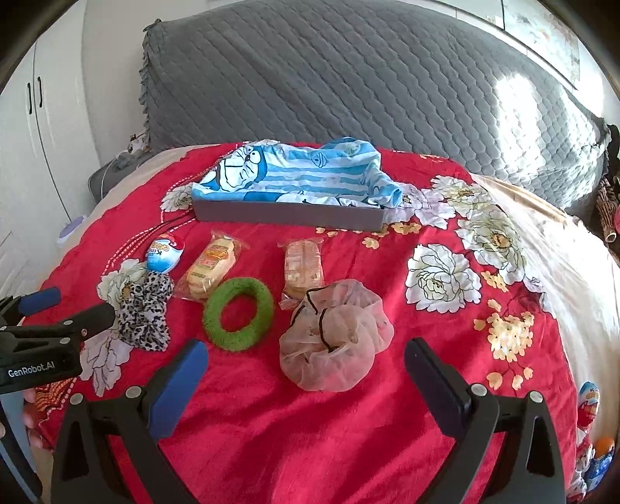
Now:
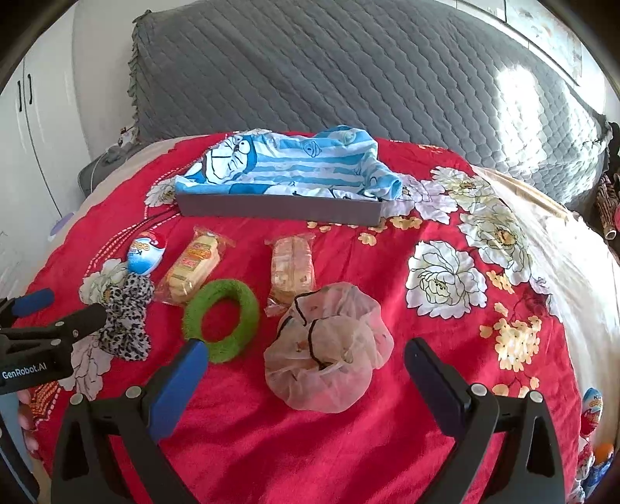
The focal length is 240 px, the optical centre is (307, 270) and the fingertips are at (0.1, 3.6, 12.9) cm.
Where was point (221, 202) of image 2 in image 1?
[234, 208]
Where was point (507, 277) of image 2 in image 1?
[501, 276]
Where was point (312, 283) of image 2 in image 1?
[321, 280]
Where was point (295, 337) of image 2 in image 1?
[308, 322]
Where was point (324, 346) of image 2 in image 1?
[333, 331]
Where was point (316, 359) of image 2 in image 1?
[326, 343]
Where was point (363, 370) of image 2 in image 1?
[367, 351]
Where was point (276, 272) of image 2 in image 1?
[289, 270]
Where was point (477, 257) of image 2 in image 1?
[473, 258]
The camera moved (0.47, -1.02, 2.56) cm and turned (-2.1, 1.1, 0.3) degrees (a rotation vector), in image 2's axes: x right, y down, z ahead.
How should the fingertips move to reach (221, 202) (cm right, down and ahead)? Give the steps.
In image 1: (234, 208)
Lens distortion: small
Corrected for the turn = (234, 208) rotated by (2.1, -1.1, -0.3) degrees = (228, 199)
Shift in x = 228 - 221 = 7 px, too small to triangulate
Estimated depth ~ 29.2 cm
Right of the camera ~ -11.3 cm
Down from the camera ~ -9.0 cm
From the fingertips = (right, down, depth) - fingertips = (-11.3, -9.0, 29.2) - (0.1, 3.6, 12.9) = (-11.4, -12.6, 16.3) cm
If I closed now, would that point be between the fingertips? no
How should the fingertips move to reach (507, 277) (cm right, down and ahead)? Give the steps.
In image 1: (501, 276)
Lens distortion: too large to triangulate
Estimated depth ~ 22.2 cm
Right of the camera ~ 25.0 cm
Down from the camera ~ 0.8 cm
From the fingertips = (right, down, depth) - fingertips = (25.0, 0.8, 22.2) - (0.1, 3.6, 12.9) = (24.9, -2.8, 9.3) cm
If I closed now, would that point be between the fingertips? no
